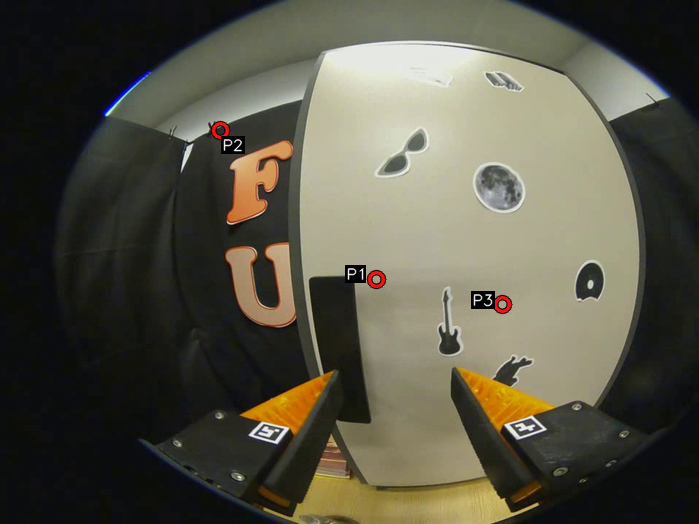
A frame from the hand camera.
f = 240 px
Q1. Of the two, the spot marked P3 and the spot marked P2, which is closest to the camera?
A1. The spot marked P3.

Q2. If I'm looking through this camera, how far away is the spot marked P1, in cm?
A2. 15.9cm.

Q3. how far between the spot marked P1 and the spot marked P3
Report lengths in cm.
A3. 9.6cm.

